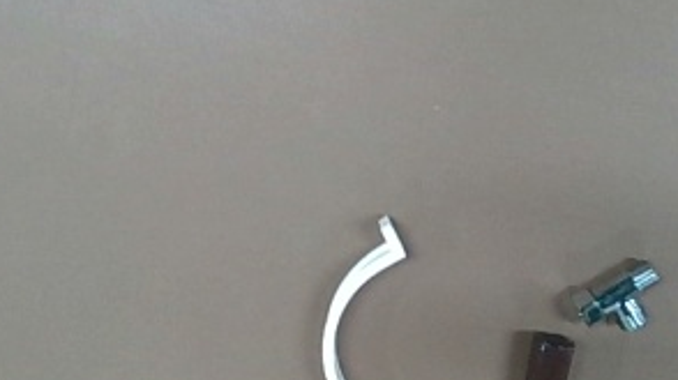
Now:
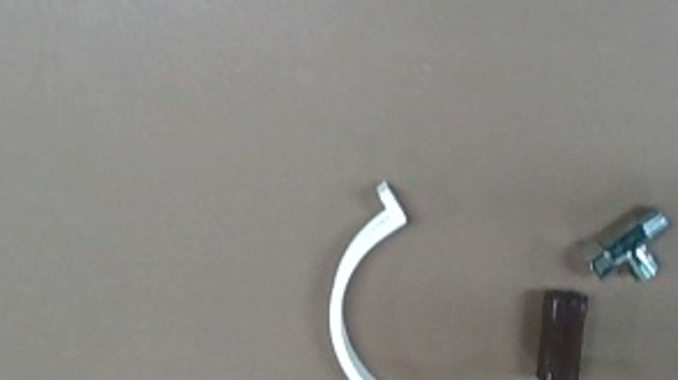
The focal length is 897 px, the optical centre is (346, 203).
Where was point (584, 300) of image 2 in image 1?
[571, 345]
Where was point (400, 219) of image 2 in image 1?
[399, 253]
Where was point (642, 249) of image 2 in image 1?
[631, 301]
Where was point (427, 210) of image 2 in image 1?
[426, 246]
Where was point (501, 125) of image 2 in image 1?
[504, 170]
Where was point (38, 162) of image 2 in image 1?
[48, 169]
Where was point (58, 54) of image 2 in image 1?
[77, 65]
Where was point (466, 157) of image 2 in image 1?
[468, 198]
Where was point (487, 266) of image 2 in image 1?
[480, 304]
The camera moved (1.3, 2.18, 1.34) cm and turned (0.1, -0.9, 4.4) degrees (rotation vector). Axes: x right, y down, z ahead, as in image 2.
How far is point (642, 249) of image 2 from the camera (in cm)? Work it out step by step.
Same point in image 1: (631, 301)
Lens distortion: small
Corrected for the turn = (631, 301) rotated by (-0.1, 0.9, -4.4) degrees = (653, 280)
Parallax in y = 280 - 249 = 31 px
Pixels from centre = 280 - 203 = 77 px
Depth = (focal length · move down - pixels from centre · move ahead) / parallax = (897 · 2.18 - 77 · 1.34) / 31 = (1955.46 - 103.18) / 31 = 1852.28 / 31 = 59.8 cm
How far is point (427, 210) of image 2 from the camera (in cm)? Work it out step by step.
Same point in image 1: (426, 246)
Lens distortion: small
Corrected for the turn = (426, 246) rotated by (-0.1, 0.9, -4.4) degrees = (443, 241)
Parallax in y = 241 - 210 = 31 px
Pixels from centre = 241 - 203 = 38 px
Depth = (focal length · move down - pixels from centre · move ahead) / parallax = (897 · 2.18 - 38 · 1.34) / 31 = (1955.46 - 50.92) / 31 = 1904.54 / 31 = 61.4 cm
